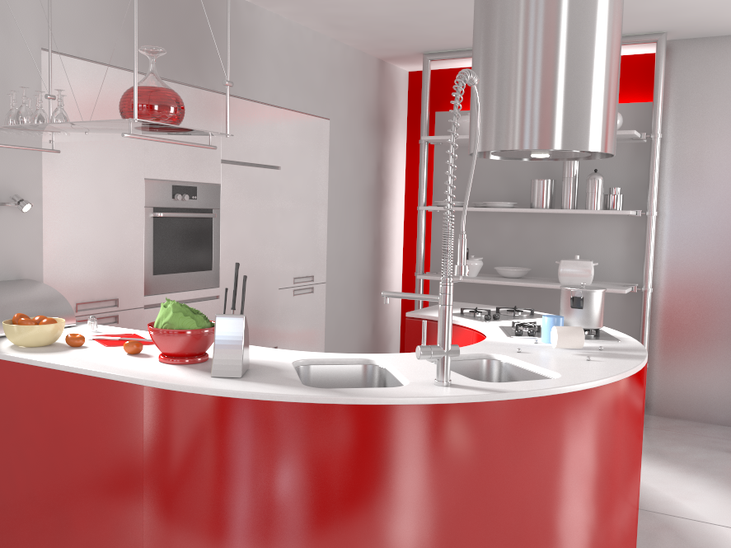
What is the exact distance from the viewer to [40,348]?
2479 mm

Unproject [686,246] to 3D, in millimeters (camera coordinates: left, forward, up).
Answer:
(-2196, 5022, 186)

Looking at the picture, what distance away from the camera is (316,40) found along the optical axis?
4.98 metres

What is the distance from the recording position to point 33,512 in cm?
235

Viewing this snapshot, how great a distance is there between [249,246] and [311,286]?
2.55 feet

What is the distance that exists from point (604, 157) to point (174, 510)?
2428 mm

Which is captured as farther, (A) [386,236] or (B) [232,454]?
(A) [386,236]

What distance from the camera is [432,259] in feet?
19.6

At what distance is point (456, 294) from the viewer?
590 centimetres

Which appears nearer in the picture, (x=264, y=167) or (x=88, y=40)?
(x=88, y=40)

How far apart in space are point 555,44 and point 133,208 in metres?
2.11

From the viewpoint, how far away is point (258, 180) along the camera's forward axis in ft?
14.8

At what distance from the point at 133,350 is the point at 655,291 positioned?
3.90 meters

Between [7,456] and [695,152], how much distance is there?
14.8ft

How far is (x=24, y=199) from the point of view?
306cm

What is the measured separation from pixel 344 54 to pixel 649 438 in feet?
11.0

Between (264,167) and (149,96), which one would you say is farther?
(264,167)

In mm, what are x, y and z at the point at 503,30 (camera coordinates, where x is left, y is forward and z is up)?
(-575, 3059, 1019)

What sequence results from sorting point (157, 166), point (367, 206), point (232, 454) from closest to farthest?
point (232, 454) → point (157, 166) → point (367, 206)

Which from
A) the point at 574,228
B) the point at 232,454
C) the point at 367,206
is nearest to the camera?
the point at 232,454

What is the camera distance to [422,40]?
5.18 m

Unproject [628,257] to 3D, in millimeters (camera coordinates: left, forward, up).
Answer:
(-1887, 5269, 118)

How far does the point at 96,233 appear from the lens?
11.2ft
